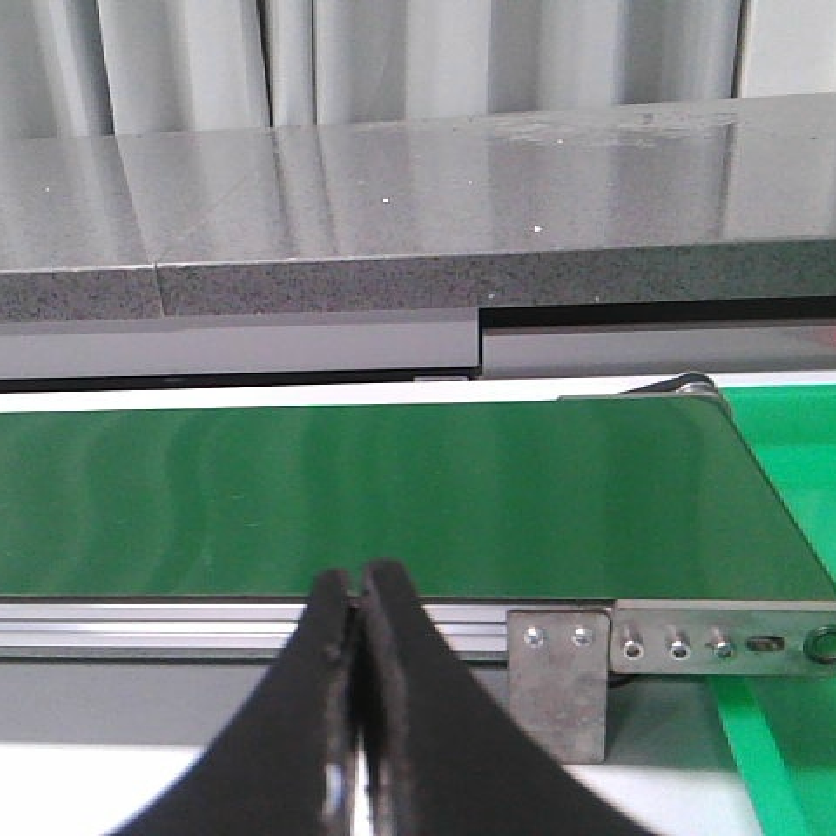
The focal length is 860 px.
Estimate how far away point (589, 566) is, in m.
0.302
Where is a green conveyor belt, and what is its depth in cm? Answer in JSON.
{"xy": [833, 444], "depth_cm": 48.5}
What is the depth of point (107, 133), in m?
1.227
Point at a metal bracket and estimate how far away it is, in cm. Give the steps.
Position in the image: (554, 645)
Edge pixels: (509, 685), (606, 685)
Span in pixels = 606 - 509 = 97 px
True span ≈ 3.3 cm
Distance = focal length × true span / span in pixels = 860 × 3.3 / 97 = 29.3 cm
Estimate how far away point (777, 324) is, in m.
0.579
